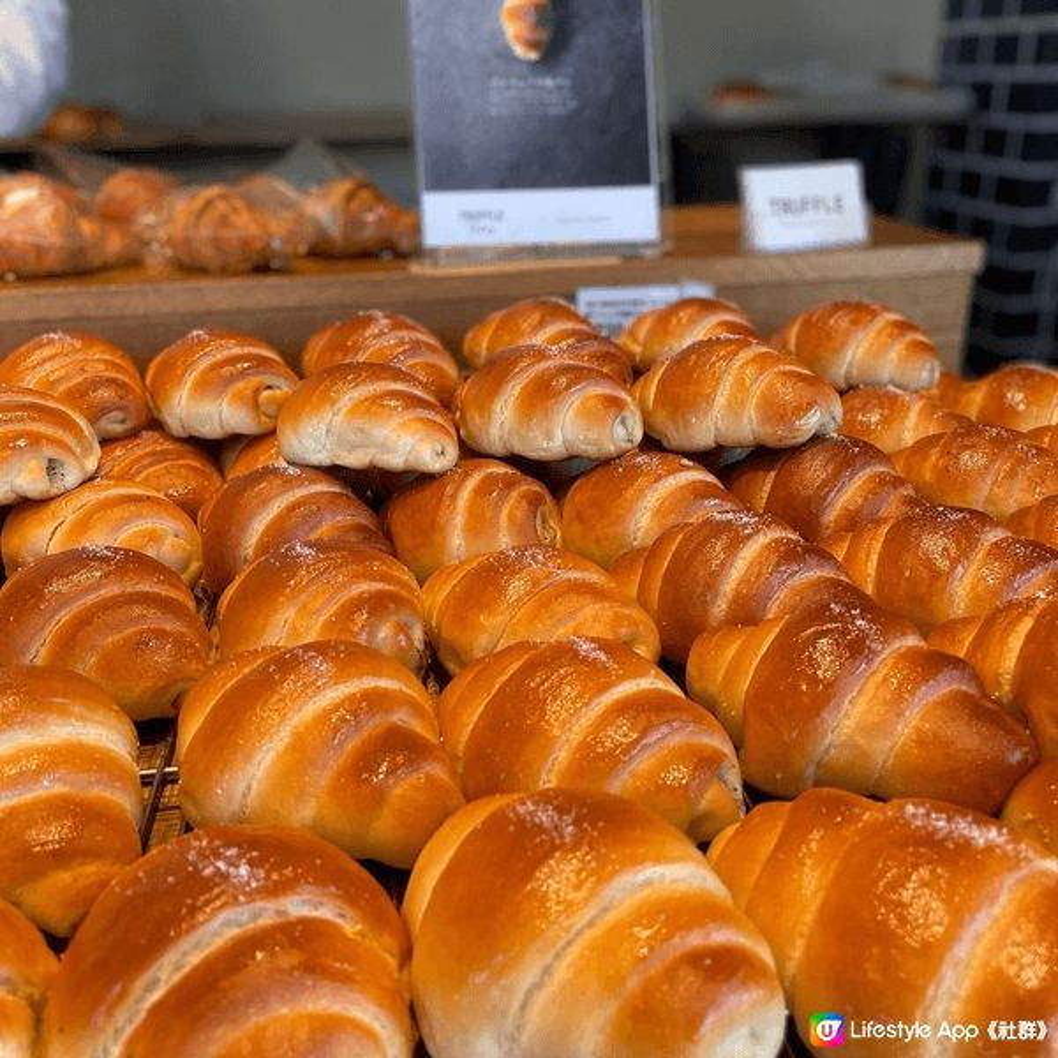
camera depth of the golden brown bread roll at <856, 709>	0.611 m
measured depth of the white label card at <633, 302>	1.075 m
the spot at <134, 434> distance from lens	0.867 m
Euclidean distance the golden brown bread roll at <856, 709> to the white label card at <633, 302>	0.505 m
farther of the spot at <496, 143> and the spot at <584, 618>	the spot at <496, 143>
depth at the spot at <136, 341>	1.019 m
